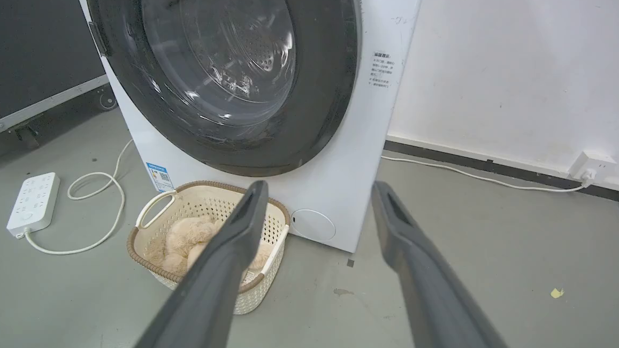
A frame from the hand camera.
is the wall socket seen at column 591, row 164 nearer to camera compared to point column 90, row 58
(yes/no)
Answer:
Yes
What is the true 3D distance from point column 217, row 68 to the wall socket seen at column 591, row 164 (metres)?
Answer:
Approximately 1.134 metres.
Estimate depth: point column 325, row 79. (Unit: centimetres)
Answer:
37.0 centimetres from the camera.
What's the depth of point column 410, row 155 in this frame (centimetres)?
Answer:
102.3 centimetres or so.
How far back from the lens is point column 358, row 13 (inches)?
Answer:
Roughly 12.7 inches from the viewpoint.
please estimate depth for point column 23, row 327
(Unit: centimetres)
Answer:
Depth: 51.1 centimetres.
